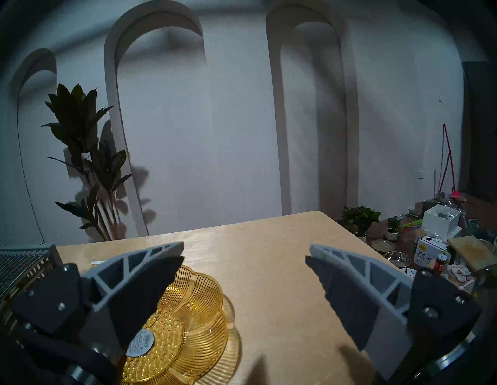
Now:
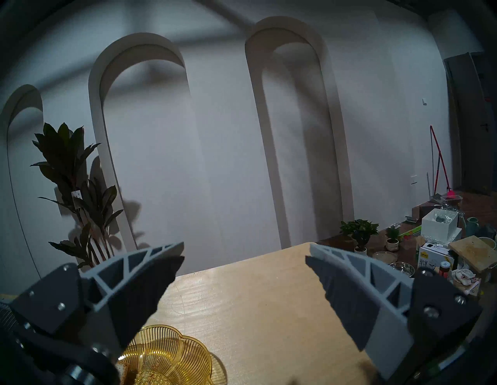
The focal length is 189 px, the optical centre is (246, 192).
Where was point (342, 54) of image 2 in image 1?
[364, 39]
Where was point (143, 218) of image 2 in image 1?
[150, 184]
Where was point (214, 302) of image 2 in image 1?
[223, 251]
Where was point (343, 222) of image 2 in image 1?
[346, 207]
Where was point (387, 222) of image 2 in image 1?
[390, 213]
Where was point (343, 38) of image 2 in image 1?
[366, 24]
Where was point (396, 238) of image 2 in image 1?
[396, 229]
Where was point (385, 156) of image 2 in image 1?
[396, 147]
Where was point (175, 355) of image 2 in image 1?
[185, 292]
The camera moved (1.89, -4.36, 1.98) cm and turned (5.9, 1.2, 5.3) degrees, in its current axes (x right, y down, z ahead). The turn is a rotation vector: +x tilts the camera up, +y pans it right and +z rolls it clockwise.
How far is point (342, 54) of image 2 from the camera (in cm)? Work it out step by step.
Same point in image 1: (364, 39)
Lens distortion: too large to triangulate
Estimated depth ≈ 157.5 cm
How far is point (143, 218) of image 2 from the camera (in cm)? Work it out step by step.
Same point in image 1: (150, 184)
Lens distortion: small
Without the rotation = (150, 184) rotated by (-5.9, -1.2, -5.3) degrees = (145, 213)
Parallax in y = 213 − 218 = -5 px, too small to triangulate
Estimated depth ≈ 164.8 cm
